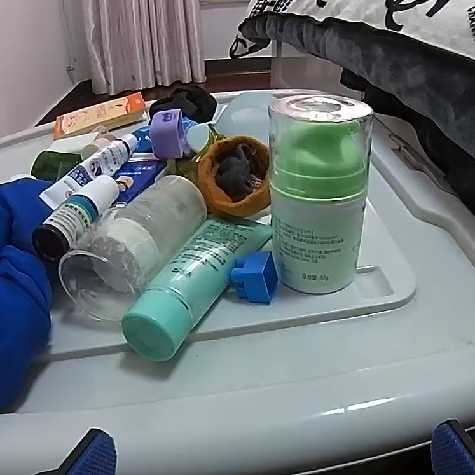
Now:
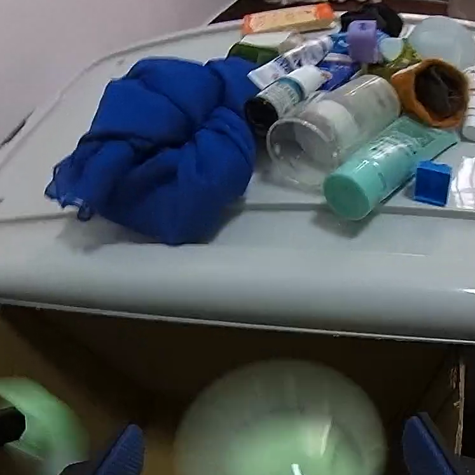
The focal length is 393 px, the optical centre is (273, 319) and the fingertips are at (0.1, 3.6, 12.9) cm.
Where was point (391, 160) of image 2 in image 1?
[194, 280]
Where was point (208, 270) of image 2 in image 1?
[22, 445]
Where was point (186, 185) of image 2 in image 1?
out of view
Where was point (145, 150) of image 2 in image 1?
out of view
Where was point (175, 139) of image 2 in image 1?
out of view
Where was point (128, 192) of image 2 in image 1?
out of view
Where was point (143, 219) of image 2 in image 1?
out of view
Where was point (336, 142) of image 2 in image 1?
[131, 270]
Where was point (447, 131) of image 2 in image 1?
[261, 224]
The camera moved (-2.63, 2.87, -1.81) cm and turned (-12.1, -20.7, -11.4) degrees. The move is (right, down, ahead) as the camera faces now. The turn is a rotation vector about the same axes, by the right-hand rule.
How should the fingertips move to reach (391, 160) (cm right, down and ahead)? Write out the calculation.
Same point in image 1: (194, 280)
Lens distortion: too large to triangulate
Estimated depth ≈ 19.1 cm
Right of the camera ≈ 6.3 cm
Down from the camera ≈ -8.5 cm
Offset = (right, down, depth) − fingertips = (6.3, -8.5, 19.1) − (0.1, 3.6, 12.9) = (6.2, -12.1, 6.2) cm
Between the fingers? no
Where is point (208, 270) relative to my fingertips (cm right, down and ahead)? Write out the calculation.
Same point in image 1: (22, 445)
Lens distortion: too large to triangulate
Estimated depth ≈ 20.2 cm
Right of the camera = (x − centre x) × depth ÷ focal length = (208 − 273) × 20.2 ÷ 393 = -3.3 cm
Down from the camera = (y − centre y) × depth ÷ focal length = (270 − 319) × 20.2 ÷ 393 = -2.5 cm
Offset = (right, down, depth) − fingertips = (-3.3, -2.5, 20.2) − (0.1, 3.6, 12.9) = (-3.4, -6.1, 7.3) cm
Between the fingers? no
